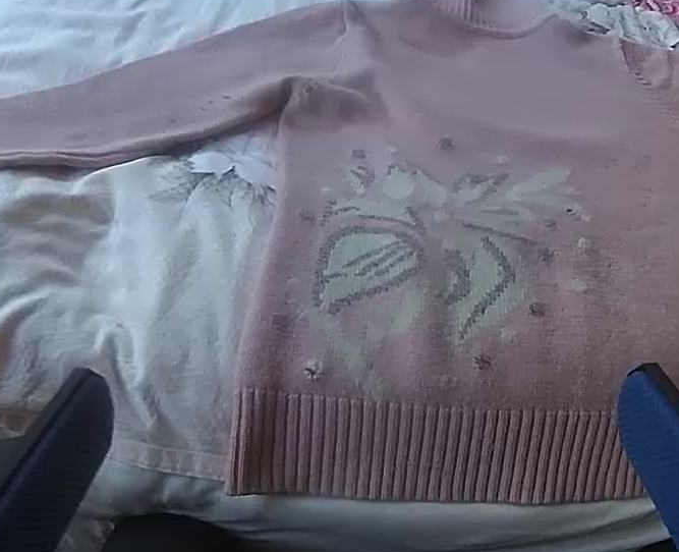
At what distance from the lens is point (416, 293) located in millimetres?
457

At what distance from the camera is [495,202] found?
51.1cm

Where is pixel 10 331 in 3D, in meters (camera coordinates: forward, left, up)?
(0.422, 0.245, -0.048)

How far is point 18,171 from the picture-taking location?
1.608 feet

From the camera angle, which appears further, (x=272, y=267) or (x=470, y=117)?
(x=470, y=117)

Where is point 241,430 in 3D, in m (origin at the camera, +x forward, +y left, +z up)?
(0.422, 0.067, -0.108)

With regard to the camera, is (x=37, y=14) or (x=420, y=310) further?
(x=37, y=14)

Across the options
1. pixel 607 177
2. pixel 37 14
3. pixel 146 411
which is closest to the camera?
pixel 146 411

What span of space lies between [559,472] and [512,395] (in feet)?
0.242

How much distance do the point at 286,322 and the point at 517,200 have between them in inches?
8.75

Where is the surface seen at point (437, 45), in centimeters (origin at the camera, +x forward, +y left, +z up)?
(63.7, -10.5, 24.7)

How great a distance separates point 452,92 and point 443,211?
0.160 meters

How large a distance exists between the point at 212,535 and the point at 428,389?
196mm

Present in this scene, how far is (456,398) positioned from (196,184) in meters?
0.274

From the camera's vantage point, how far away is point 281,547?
0.463 m

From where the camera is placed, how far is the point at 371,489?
0.430 meters

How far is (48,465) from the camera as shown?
0.091 metres

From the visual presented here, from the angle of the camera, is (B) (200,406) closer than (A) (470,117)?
Yes

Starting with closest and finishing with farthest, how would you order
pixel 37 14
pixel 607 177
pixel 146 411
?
pixel 146 411 < pixel 607 177 < pixel 37 14

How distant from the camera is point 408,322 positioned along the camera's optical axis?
1.461 feet

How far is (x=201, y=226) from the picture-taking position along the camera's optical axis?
0.490 m

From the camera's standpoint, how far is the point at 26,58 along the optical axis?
583 mm

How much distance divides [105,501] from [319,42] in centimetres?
49.1
